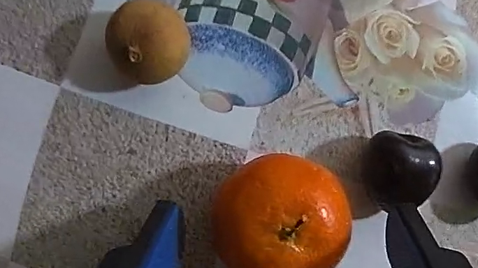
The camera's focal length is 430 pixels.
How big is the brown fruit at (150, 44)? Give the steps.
True span ≈ 2.6 cm
Edges: (123, 4), (172, 76)
Apparent span = sqrt((172 - 123)^2 + (76 - 4)^2) = 87 px
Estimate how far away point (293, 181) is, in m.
0.110
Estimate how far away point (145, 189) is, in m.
0.130
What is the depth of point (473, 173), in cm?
14.5
